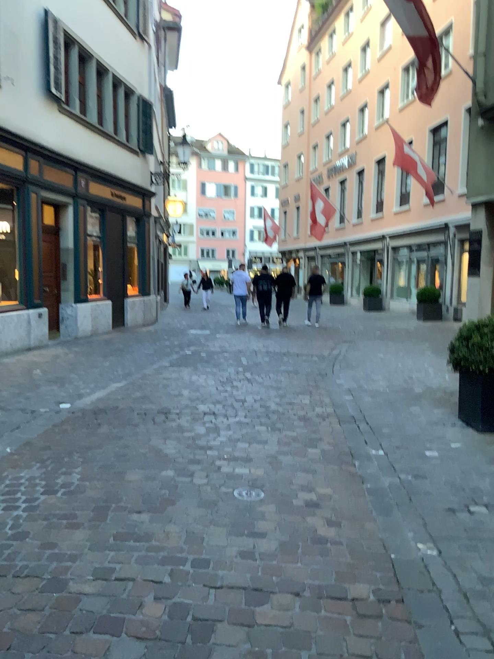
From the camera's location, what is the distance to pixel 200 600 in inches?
85.7

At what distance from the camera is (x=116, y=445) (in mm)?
4223

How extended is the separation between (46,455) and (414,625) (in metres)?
2.85

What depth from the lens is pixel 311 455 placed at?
4.09 meters

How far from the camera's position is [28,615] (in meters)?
2.07

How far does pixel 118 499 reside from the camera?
316 cm

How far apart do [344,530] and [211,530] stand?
0.70m

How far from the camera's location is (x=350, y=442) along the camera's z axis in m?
4.45

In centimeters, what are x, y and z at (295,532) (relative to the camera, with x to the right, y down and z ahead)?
(26, 108, 281)

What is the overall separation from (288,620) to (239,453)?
2.03 meters

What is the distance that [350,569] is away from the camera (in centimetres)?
248

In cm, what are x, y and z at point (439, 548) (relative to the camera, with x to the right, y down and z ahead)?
(98, 114, 276)

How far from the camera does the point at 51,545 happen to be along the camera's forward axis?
8.57 feet

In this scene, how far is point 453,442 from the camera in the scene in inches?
176

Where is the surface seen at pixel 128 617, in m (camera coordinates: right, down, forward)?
(-0.44, 1.10, 2.04)
